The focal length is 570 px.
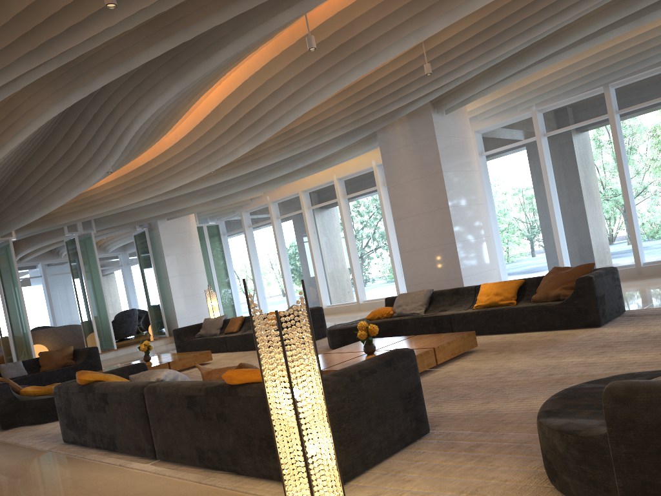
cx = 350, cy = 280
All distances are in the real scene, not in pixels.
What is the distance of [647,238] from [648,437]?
9.62 m

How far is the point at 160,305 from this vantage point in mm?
16492

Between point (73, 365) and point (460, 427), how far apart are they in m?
9.60

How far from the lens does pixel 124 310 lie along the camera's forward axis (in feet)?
73.6

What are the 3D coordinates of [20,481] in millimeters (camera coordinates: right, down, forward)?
(-2593, 1574, 4499)

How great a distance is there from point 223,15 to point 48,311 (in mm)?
19289

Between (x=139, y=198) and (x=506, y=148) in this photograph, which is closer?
(x=506, y=148)

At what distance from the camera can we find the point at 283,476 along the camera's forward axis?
7.93 ft

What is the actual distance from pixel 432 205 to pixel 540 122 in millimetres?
3081

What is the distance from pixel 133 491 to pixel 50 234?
1467cm

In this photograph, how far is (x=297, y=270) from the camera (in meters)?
16.7

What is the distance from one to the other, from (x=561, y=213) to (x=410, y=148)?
3.42 meters

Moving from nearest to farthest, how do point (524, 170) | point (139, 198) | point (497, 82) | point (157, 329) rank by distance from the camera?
1. point (497, 82)
2. point (524, 170)
3. point (139, 198)
4. point (157, 329)

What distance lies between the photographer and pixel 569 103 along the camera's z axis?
10.9 metres

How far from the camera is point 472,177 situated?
1060 centimetres

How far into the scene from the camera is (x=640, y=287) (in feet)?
29.7

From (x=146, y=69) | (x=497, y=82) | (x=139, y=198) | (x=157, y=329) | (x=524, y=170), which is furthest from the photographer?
(x=157, y=329)

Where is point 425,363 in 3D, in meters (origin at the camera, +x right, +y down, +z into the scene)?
(0.73, 0.80, 5.51)

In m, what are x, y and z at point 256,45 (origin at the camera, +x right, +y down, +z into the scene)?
(-1.07, -2.68, 6.52)

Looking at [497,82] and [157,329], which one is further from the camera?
[157,329]

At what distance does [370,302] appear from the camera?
14683 millimetres

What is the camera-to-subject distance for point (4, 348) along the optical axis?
14.2 meters
